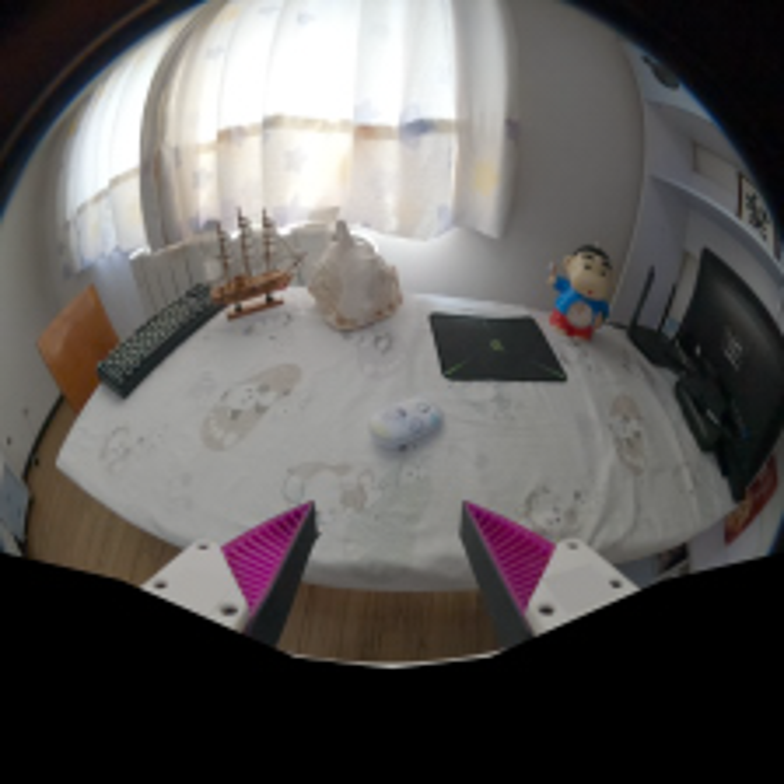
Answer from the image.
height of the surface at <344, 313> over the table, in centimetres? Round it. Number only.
3

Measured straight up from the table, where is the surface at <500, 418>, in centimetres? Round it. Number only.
0

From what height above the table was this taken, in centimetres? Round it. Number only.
33

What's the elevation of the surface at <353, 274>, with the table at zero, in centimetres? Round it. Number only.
10

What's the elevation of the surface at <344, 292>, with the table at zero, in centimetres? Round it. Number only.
7

